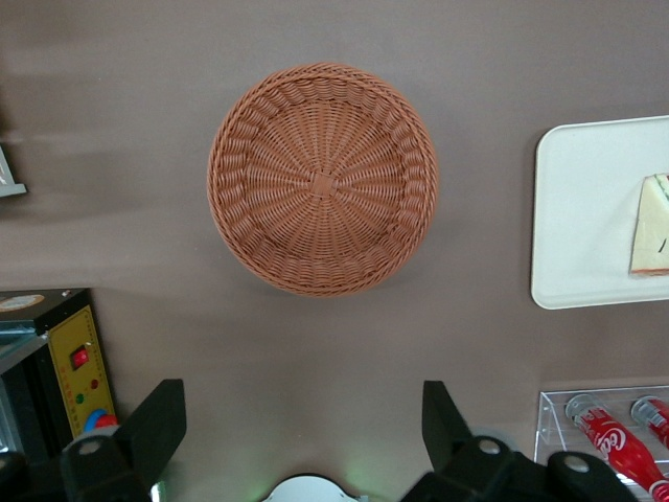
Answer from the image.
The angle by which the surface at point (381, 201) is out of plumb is 88 degrees.
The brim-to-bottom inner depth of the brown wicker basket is 0.050m.
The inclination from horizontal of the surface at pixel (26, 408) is 4 degrees.
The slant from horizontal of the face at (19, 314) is 87 degrees.
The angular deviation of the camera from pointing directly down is 15 degrees.
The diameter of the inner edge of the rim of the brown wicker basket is 0.277m.
